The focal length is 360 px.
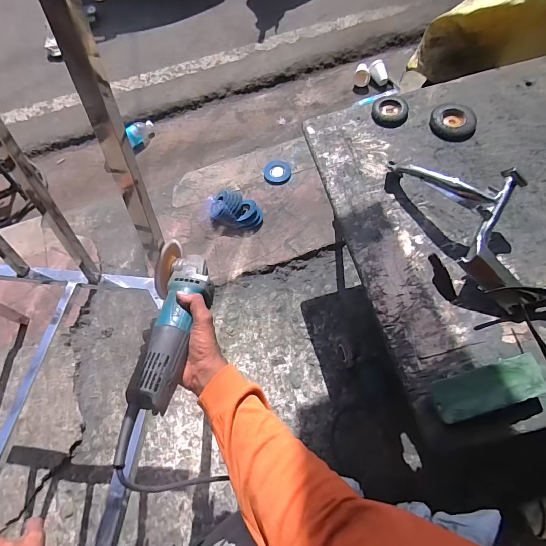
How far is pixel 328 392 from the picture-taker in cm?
101.2

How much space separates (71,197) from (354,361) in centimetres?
141.7

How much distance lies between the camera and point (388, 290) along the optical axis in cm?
72.3

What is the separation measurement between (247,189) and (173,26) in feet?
4.496

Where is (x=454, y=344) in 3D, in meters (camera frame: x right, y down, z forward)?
(0.331, 0.131, 0.672)

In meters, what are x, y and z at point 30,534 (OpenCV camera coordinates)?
(-0.327, 0.352, 0.494)

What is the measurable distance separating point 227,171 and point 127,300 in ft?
1.936

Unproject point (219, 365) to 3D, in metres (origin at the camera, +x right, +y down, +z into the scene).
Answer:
(-0.072, 0.124, 0.486)

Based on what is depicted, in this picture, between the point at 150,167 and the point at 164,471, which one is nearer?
the point at 164,471

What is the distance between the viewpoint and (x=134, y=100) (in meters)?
1.701

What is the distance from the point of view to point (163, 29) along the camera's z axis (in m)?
1.988

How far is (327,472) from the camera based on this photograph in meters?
0.416

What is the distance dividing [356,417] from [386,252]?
47.7 cm

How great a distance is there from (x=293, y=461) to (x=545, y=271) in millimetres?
622

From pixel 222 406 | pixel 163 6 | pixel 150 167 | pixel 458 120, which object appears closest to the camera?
pixel 222 406

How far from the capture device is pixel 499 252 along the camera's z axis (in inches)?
29.18

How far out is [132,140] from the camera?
5.250 ft

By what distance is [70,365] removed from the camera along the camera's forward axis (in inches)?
42.11

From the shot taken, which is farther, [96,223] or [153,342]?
[96,223]

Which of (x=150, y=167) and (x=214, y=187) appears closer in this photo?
(x=214, y=187)

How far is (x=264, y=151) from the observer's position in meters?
1.405

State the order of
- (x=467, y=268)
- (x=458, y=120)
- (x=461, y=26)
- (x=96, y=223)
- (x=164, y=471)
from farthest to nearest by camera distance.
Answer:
(x=96, y=223)
(x=461, y=26)
(x=164, y=471)
(x=458, y=120)
(x=467, y=268)

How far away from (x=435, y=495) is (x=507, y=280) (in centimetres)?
57.0
